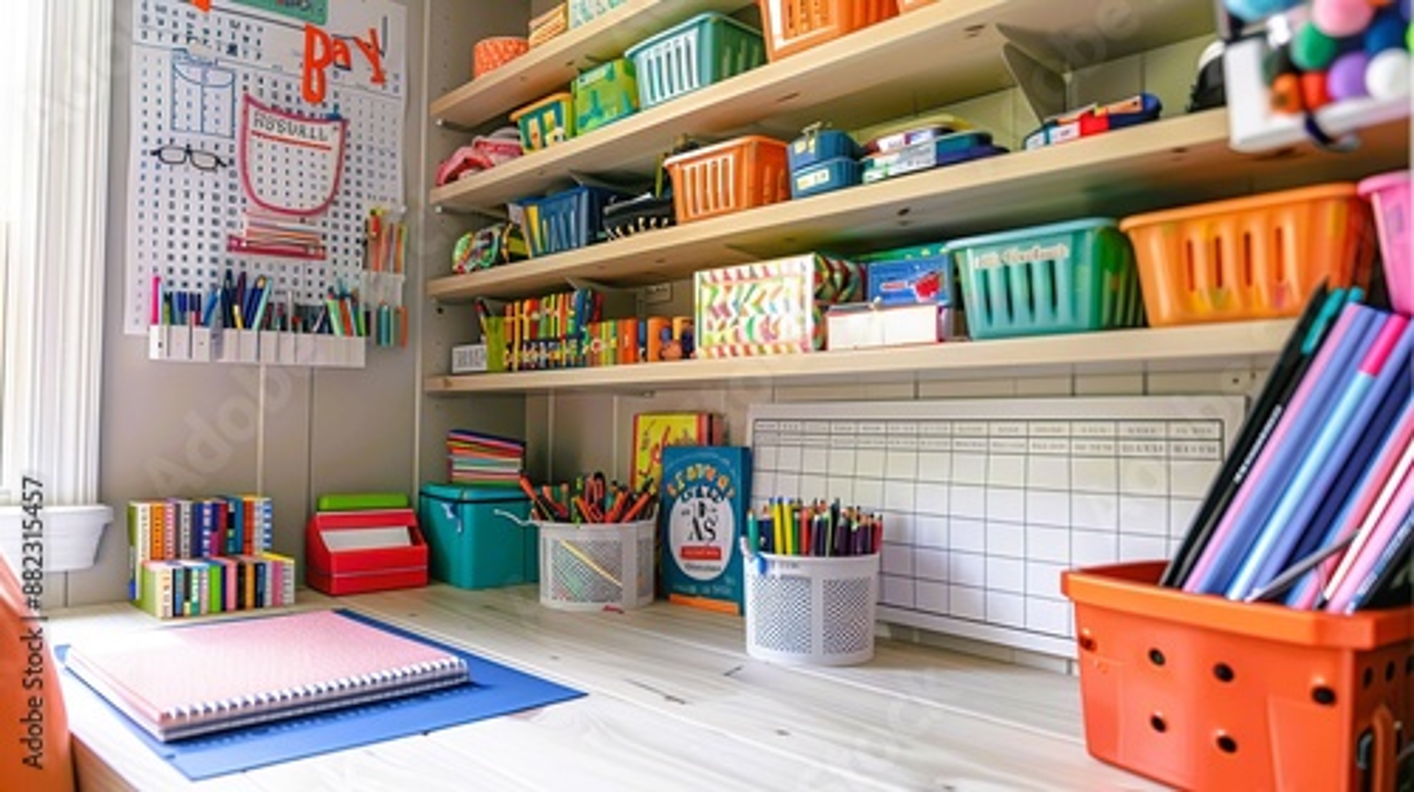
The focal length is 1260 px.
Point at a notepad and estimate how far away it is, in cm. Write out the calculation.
Pixel: (255, 671)
Edges: (69, 668), (462, 660)
Apparent size = √((462 − 69)² + (668 − 660)²) = 393 px
Physical size ≈ 27.0 cm
Distance from the camera = focal length × physical size / apparent size = 1260 × 27.0 / 393 = 86.6 cm
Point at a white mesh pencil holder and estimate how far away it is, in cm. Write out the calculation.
Pixel: (813, 609)
Edges: (748, 609), (875, 603)
Apparent size = √((875 − 748)² + (609 − 603)²) = 127 px
Physical size ≈ 9.3 cm
Distance from the camera = focal length × physical size / apparent size = 1260 × 9.3 / 127 = 92.3 cm
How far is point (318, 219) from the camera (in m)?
1.274
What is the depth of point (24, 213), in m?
1.114
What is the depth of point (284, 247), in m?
1.244
